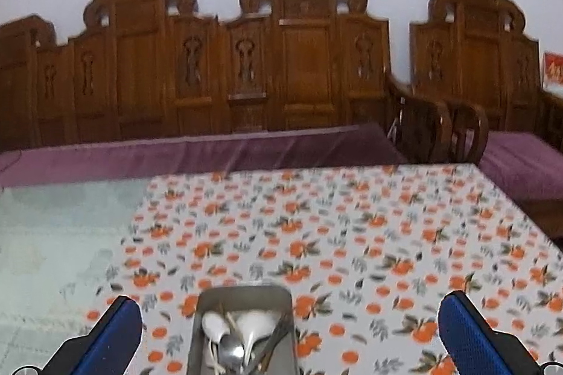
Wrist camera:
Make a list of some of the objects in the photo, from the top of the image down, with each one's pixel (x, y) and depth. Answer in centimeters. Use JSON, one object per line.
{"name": "white spoon", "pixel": [254, 326], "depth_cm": 46.1}
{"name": "white spoon", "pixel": [214, 327], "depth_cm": 44.3}
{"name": "metal spoon", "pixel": [231, 351], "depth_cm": 41.4}

